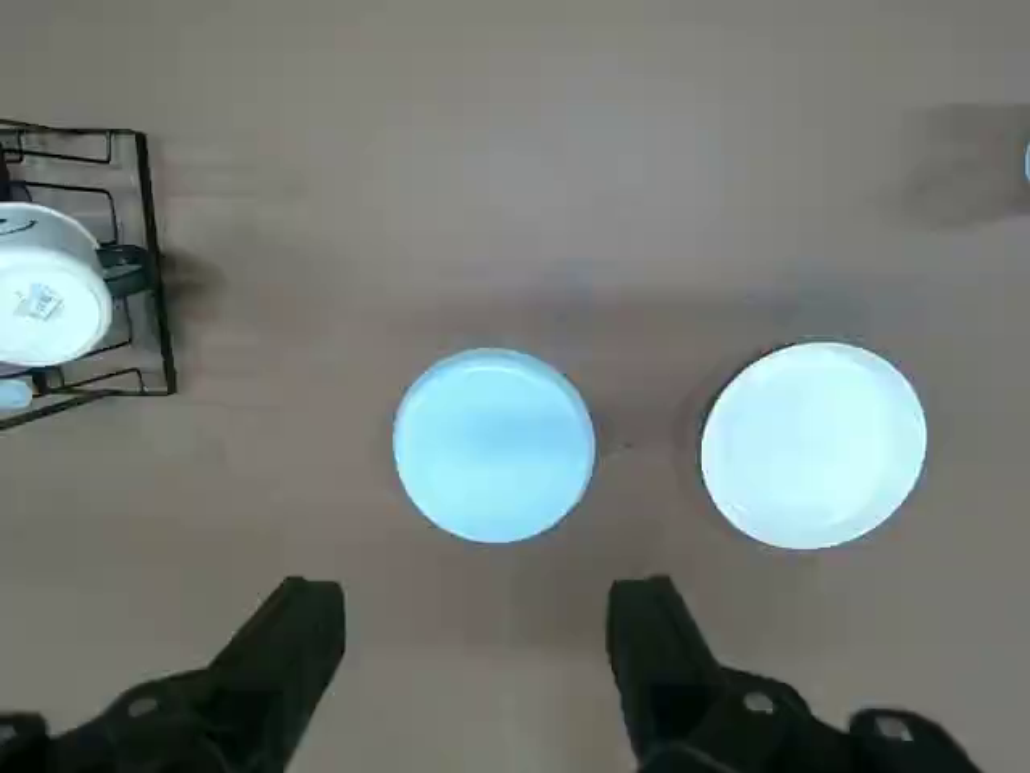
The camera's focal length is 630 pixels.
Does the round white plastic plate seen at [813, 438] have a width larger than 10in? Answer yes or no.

no

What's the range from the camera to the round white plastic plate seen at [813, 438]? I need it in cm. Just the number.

54.0

